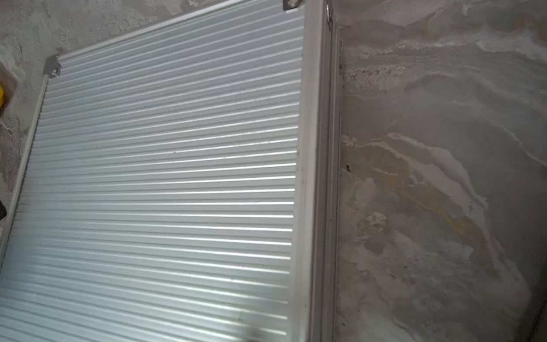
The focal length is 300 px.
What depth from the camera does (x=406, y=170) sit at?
6.61 inches

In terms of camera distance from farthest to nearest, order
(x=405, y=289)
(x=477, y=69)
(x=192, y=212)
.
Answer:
(x=477, y=69), (x=405, y=289), (x=192, y=212)

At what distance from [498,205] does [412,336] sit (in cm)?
7.2

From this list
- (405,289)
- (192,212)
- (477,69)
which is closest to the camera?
(192,212)

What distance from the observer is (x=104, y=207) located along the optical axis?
150 millimetres

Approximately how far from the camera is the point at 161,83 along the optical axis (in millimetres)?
162

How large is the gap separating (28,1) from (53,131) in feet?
1.219

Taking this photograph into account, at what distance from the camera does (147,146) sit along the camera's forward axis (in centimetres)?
15.1

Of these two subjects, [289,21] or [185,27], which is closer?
[289,21]

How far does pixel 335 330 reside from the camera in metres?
0.153

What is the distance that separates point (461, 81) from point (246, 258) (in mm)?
149

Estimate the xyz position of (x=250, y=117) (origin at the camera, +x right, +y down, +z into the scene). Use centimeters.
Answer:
(-1.1, -2.1, 13.3)

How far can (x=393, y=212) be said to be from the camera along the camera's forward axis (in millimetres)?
163

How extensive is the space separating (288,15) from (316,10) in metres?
0.014

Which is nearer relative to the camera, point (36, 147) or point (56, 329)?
point (56, 329)

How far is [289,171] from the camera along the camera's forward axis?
4.67 inches

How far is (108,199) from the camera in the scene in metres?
0.151

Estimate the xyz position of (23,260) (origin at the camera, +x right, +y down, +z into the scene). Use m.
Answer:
(-0.147, 0.049, 0.160)

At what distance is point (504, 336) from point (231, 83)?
0.163m

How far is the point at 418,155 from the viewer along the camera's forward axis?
168 mm

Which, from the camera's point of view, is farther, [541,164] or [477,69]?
[477,69]

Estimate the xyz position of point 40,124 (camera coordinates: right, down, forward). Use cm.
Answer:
(-15.9, -2.9, 19.4)

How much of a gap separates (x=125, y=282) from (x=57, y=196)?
78 millimetres
